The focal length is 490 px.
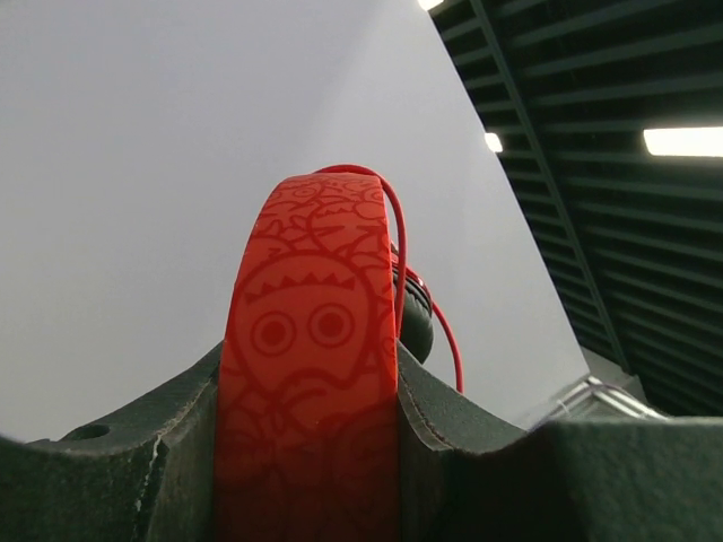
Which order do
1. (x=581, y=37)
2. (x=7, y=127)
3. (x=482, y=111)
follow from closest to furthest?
(x=7, y=127)
(x=581, y=37)
(x=482, y=111)

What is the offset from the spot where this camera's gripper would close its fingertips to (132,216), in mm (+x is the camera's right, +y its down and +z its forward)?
(-311, -99, 532)

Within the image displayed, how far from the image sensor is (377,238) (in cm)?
11.5

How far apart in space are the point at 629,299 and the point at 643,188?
797 millimetres

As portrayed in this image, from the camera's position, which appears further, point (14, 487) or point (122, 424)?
point (122, 424)

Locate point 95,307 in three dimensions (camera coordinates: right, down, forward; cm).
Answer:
(-39.1, 5.4, 69.5)

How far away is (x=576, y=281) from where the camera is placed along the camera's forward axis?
304.5cm

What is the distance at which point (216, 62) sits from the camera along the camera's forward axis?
2.165 feet

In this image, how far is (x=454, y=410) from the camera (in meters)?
0.09

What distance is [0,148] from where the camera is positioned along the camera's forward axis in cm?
61.6

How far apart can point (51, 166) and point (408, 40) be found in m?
0.53

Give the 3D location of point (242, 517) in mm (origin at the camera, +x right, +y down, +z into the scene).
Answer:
(-23, 47, 91)

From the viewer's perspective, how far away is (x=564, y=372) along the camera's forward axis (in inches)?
37.79

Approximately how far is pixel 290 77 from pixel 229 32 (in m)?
0.10

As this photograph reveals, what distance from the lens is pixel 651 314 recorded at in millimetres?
2643

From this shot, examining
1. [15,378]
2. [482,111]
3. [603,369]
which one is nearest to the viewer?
[15,378]

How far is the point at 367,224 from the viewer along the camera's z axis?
0.387 feet

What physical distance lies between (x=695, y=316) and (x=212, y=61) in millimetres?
2533

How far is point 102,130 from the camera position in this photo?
64.3cm

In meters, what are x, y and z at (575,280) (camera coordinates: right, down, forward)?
(1.307, 0.059, 3.061)

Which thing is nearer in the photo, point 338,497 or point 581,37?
point 338,497

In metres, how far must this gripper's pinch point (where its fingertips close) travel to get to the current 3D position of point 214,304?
0.63

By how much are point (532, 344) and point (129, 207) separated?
0.72 m

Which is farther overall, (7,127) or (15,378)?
(15,378)

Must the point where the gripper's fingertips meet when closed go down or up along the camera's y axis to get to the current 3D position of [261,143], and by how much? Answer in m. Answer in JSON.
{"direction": "up", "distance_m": 0.204}

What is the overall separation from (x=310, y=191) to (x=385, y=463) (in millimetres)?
71

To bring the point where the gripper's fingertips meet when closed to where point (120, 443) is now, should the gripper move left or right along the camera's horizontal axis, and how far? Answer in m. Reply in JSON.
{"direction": "left", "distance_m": 0.018}
